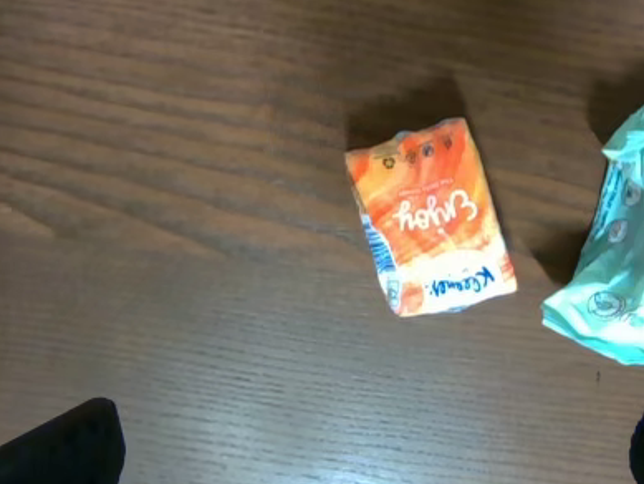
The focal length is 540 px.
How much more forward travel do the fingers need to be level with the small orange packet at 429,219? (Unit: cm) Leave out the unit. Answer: 12.1
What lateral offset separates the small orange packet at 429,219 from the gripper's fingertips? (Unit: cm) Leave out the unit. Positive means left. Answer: -2.1
